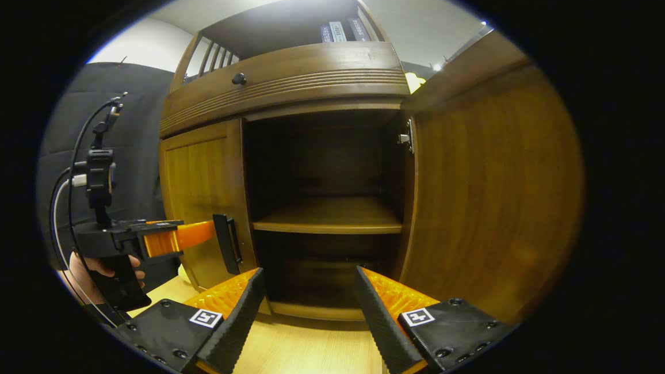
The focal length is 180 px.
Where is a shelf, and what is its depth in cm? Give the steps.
Location: (332, 215)
Edge pixels: (263, 218), (391, 215)
Apparent size = √((391 − 263)² + (218 − 215)²) = 128 px
Actual size ≈ 24.4 cm
Distance = focal length × actual size / apparent size = 180 × 24.4 / 128 = 34.3 cm
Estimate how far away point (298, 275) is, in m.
0.518
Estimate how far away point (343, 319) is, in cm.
33.5
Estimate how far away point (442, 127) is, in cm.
14.4
